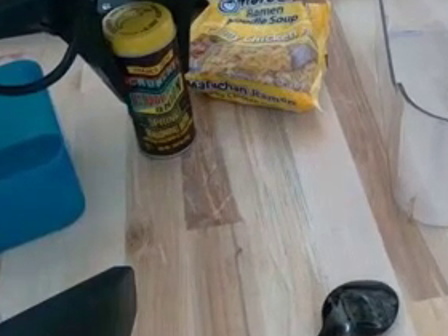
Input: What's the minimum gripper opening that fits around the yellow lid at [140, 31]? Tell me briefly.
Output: Close to 4.4 cm.
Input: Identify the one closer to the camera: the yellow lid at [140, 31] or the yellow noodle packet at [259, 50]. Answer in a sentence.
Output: The yellow lid is in front.
